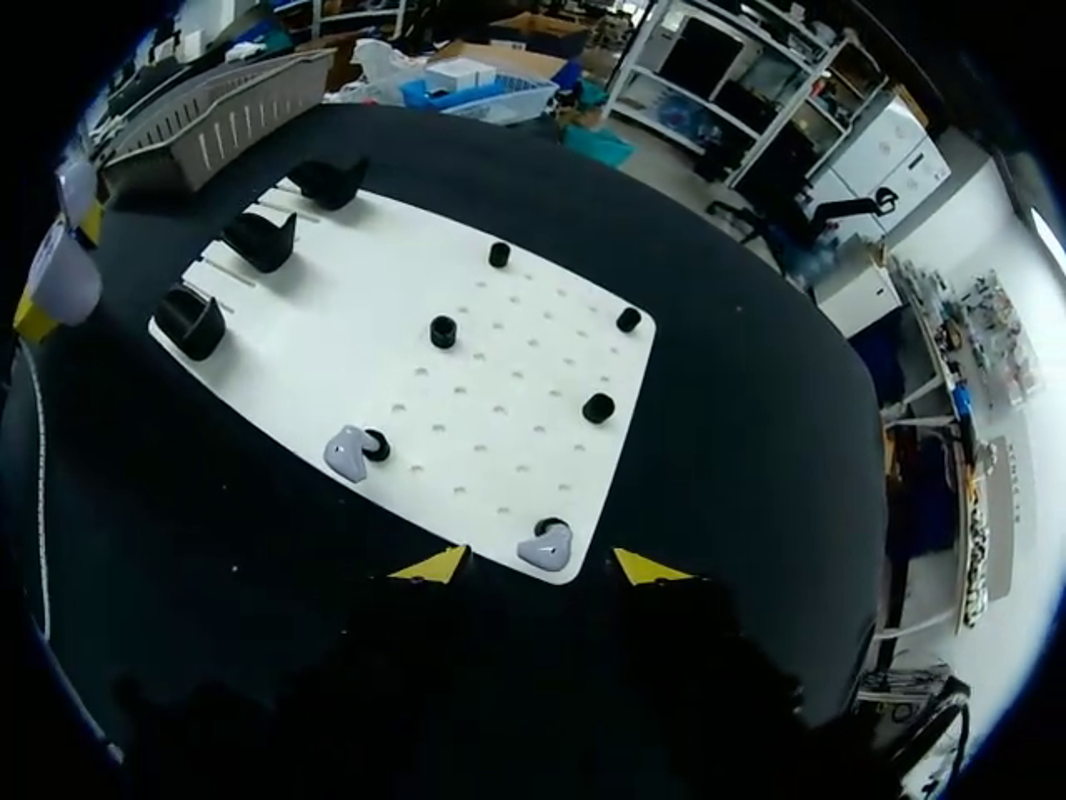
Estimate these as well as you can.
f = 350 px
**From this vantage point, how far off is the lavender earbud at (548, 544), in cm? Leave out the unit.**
11.1

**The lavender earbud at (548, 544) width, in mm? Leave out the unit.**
18

